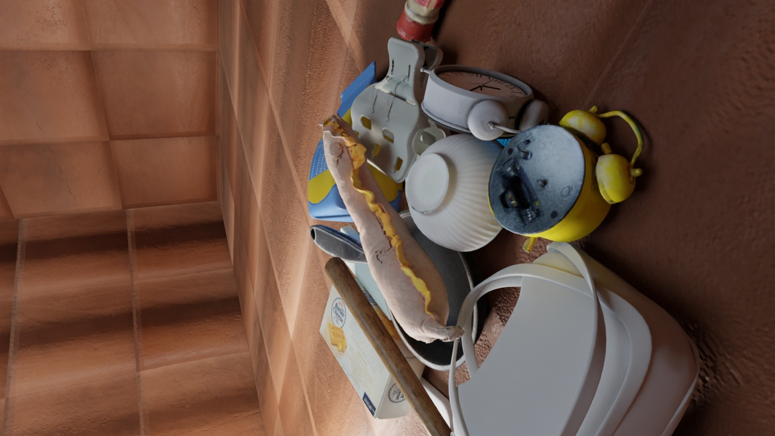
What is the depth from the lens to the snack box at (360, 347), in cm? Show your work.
Opposite edges: (327, 297), (401, 417)
Real size across the view ≈ 20.7 cm
Size in the image = √((401 - 327)² + (417 - 297)²) = 141 px
Focal length ≈ 560 px
Depth = focal length × real size / size in the image = 560 × 20.7 / 141 = 82.2 cm
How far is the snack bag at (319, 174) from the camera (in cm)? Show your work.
Opposite edges: (367, 67), (397, 210)
Real size across the view ≈ 21.1 cm
Size in the image = √((397 - 367)² + (210 - 67)²) = 146 px
Depth = focal length × real size / size in the image = 560 × 21.1 / 146 = 80.9 cm
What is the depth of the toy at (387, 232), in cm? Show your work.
Opposite edges: (327, 118), (444, 340)
Real size across the view ≈ 25.9 cm
Size in the image = √((444 - 327)² + (340 - 118)²) = 251 px
Depth = focal length × real size / size in the image = 560 × 25.9 / 251 = 57.8 cm
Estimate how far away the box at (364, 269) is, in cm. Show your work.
Opposite edges: (349, 225), (390, 320)
Real size across the view ≈ 15.7 cm
Size in the image = √((390 - 349)² + (320 - 225)²) = 103 px
Depth = focal length × real size / size in the image = 560 × 15.7 / 103 = 85.4 cm
